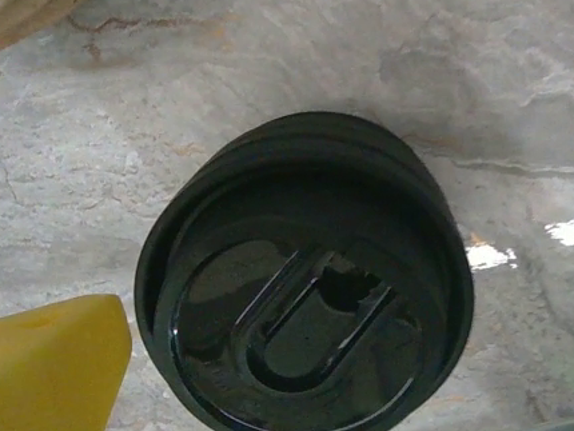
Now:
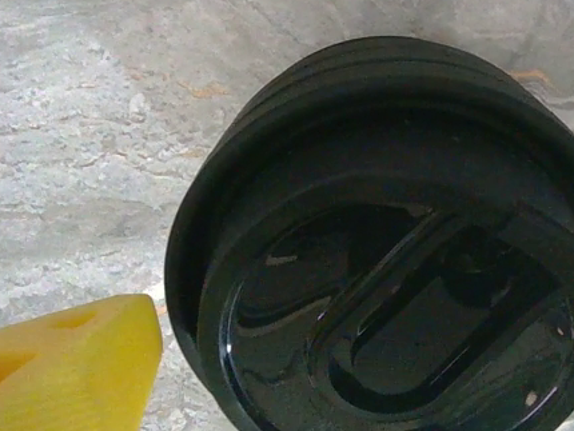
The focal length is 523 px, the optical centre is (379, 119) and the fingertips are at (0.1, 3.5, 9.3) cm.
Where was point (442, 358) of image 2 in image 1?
[324, 350]
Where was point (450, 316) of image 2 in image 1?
[327, 318]
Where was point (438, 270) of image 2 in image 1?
[315, 284]
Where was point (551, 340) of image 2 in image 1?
[403, 335]
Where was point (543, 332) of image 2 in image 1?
[396, 329]
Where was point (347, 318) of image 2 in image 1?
[257, 318]
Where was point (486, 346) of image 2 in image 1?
[356, 338]
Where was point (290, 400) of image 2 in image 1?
[220, 378]
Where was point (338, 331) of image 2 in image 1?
[251, 328]
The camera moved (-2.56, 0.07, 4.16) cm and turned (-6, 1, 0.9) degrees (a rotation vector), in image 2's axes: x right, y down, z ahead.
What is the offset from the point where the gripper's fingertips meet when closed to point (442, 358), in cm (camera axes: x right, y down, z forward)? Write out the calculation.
Same point in image 1: (324, 350)
Lens distortion: small
Without the rotation = (324, 350) rotated by (6, -1, -0.9) degrees = (320, 288)
Shift in x = 320 − 442 = -122 px
Pixels from centre = 320 − 379 = -59 px
Depth = (focal length × move right − pixels from centre × move ahead) / shift = (523 × (-2.56) − (-59) × 4.16) / (-122) = (-1338.88 − (-245.44)) / (-122) = -1093.44 / (-122) = 9.0 cm
Right of the camera = (x − centre x) × depth / focal length = (442 − 379) × 9.0 / 523 = 1.1 cm
Down from the camera = (y − centre y) × depth / focal length = (358 − 119) × 9.0 / 523 = 4.1 cm
Offset = (right, down, depth) − fingertips = (1.1, 4.1, 9.0) − (0.1, 3.5, 9.3) = (1.0, 0.6, -0.3) cm
Would the fingertips close on that exact spot? yes
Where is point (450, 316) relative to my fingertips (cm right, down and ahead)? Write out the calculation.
Same point in image 1: (327, 318)
Lens distortion: small
Without the rotation = (327, 318) rotated by (6, -1, -0.9) degrees = (322, 259)
Shift in x = 322 − 450 = -128 px
Pixels from centre = 322 − 379 = -57 px
Depth = (focal length × move right − pixels from centre × move ahead) / shift = (523 × (-2.56) − (-57) × 4.16) / (-128) = (-1338.88 − (-237.12)) / (-128) = -1101.76 / (-128) = 8.6 cm
Right of the camera = (x − centre x) × depth / focal length = (450 − 379) × 8.6 / 523 = 1.2 cm
Down from the camera = (y − centre y) × depth / focal length = (316 − 119) × 8.6 / 523 = 3.2 cm
Offset = (right, down, depth) − fingertips = (1.2, 3.2, 8.6) − (0.1, 3.5, 9.3) = (1.1, -0.3, -0.7) cm
Would the fingertips close on that exact spot? yes
